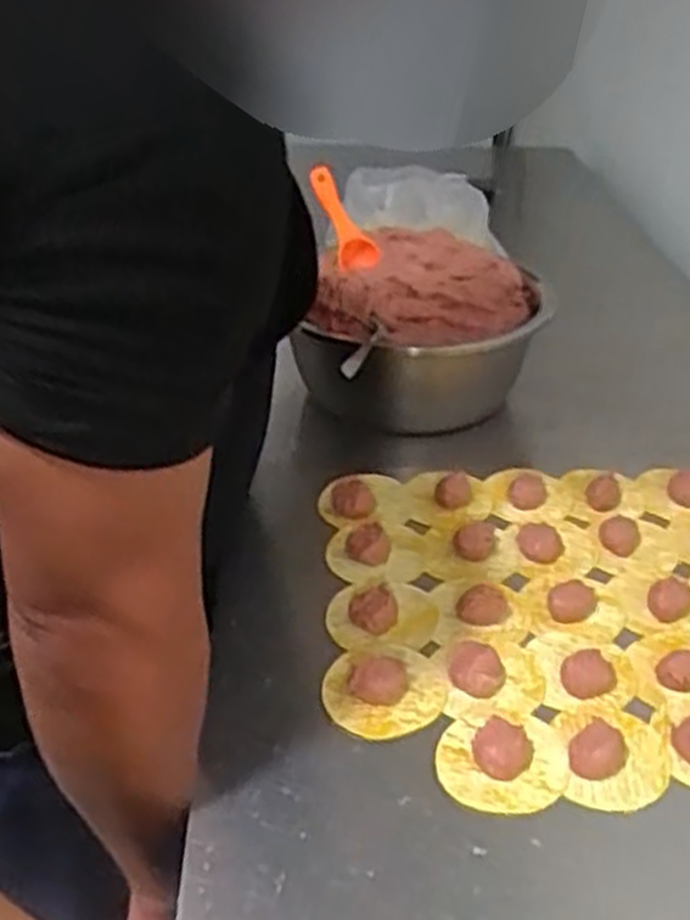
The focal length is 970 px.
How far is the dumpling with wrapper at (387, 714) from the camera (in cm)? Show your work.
Edge pixels: (320, 693), (447, 693)
Physical span across the view ≈ 8.8 cm
Span in the image = 447 − 320 = 127 px
Depth = focal length × physical span / span in the image = 970 × 8.8 / 127 = 67.2 cm
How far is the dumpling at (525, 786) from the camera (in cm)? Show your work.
Edge pixels: (434, 765), (568, 766)
Physical span across the view ≈ 8.6 cm
Span in the image = √((568 − 434)² + (766 − 765)²) = 134 px
Depth = focal length × physical span / span in the image = 970 × 8.6 / 134 = 62.3 cm
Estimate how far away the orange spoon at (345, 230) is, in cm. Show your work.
Edge pixels: (323, 164), (359, 270)
Physical span across the view ≈ 11.2 cm
Span in the image = √((359 − 323)² + (270 − 164)²) = 112 px
Depth = focal length × physical span / span in the image = 970 × 11.2 / 112 = 97.0 cm
